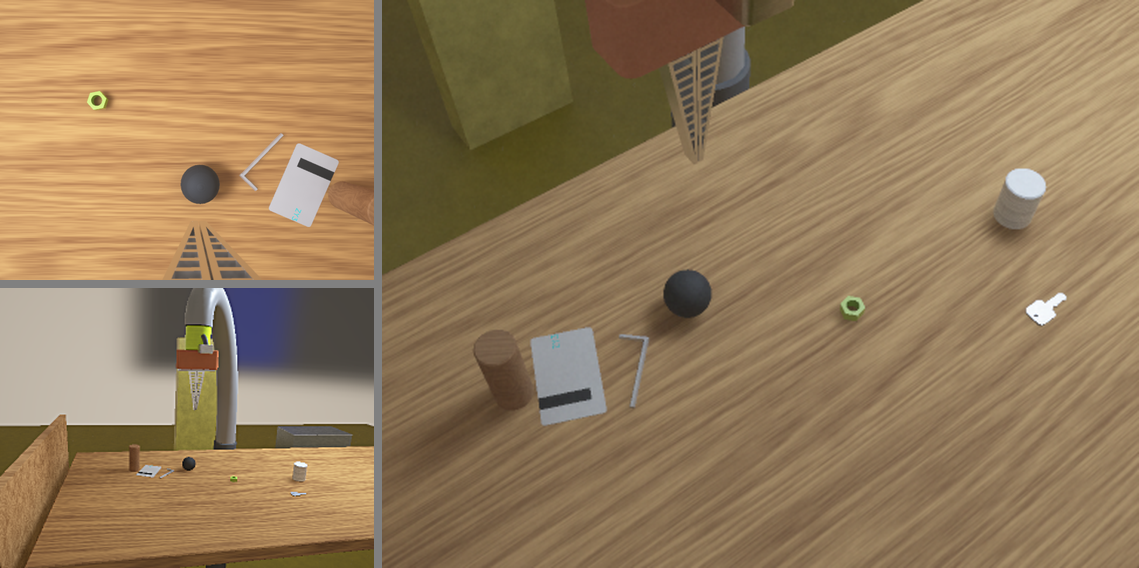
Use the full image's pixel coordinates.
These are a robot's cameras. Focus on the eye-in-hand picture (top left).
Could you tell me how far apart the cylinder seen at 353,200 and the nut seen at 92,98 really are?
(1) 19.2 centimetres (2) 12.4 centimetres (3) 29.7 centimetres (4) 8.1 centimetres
3
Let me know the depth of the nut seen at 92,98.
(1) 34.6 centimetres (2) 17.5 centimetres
1
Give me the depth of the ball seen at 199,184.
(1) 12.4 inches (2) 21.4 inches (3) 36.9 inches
1
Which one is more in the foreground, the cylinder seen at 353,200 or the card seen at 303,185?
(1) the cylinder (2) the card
1
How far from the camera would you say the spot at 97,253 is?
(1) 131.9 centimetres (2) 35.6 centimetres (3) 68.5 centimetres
2
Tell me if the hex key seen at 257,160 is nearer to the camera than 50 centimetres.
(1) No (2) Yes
2
